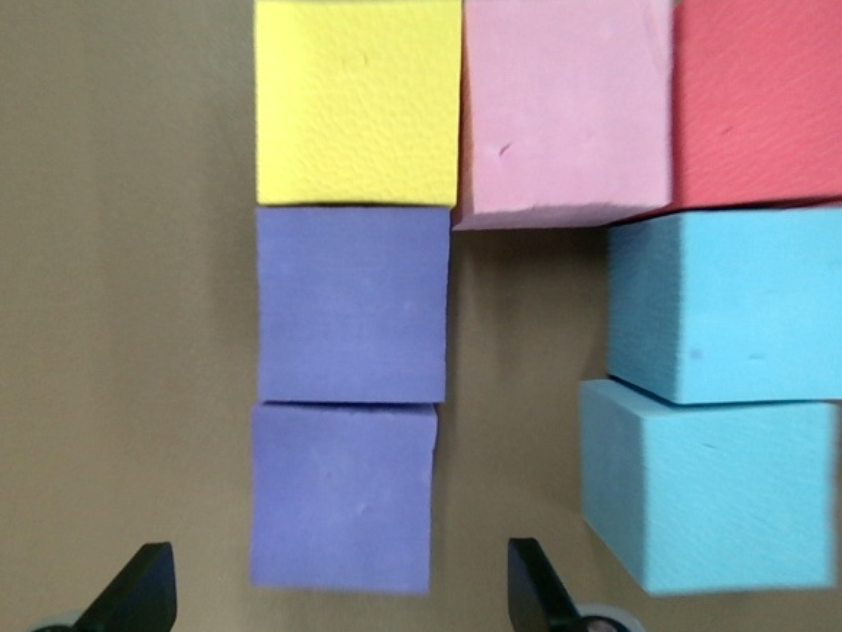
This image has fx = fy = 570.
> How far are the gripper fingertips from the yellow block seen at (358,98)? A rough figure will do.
approximately 13cm
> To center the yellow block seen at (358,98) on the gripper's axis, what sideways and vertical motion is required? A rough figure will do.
1cm right, 13cm up
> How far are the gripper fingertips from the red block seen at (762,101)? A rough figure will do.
approximately 18cm
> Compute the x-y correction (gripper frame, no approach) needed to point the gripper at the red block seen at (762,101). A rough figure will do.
12cm right, 13cm up
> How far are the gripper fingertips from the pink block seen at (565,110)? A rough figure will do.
approximately 15cm
